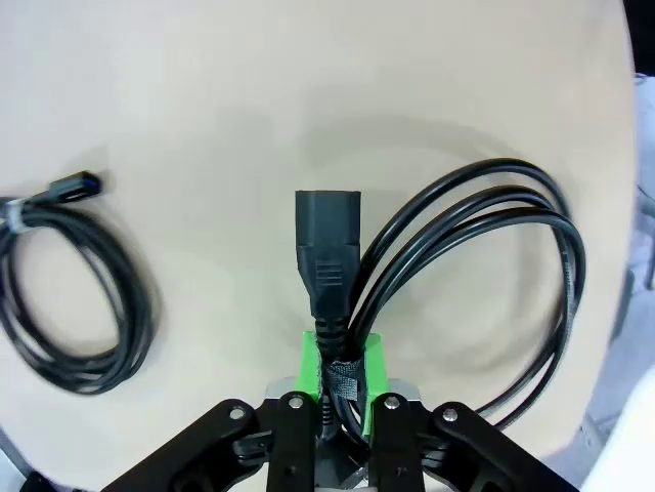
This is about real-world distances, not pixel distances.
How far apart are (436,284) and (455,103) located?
9.5 cm

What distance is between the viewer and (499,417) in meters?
0.235

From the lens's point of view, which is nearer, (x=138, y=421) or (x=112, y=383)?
(x=112, y=383)

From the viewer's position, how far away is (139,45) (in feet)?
0.471

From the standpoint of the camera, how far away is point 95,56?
143 millimetres

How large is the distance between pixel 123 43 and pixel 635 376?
2103 mm

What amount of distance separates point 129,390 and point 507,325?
0.256 metres

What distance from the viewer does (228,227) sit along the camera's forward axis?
7.09 inches

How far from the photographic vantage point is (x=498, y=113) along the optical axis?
0.520 feet

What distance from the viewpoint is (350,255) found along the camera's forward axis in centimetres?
12.1

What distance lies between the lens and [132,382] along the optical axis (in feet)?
0.723

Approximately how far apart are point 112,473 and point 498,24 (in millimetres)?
454

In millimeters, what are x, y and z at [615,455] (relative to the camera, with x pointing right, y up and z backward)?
(364, -254, -310)

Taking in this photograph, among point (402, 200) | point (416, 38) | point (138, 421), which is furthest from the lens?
point (138, 421)

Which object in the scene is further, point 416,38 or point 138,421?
point 138,421

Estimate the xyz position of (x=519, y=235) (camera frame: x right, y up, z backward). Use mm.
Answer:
(104, 10, -183)

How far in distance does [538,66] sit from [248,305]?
0.657ft

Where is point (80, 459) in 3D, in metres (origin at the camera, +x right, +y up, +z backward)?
(-0.246, -0.203, -0.265)

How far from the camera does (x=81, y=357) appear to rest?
21.1 cm

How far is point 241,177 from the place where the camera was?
0.171m

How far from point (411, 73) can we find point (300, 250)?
0.326 feet

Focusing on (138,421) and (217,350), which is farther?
(138,421)

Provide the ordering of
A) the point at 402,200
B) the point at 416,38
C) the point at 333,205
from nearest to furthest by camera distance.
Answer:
the point at 333,205 → the point at 416,38 → the point at 402,200
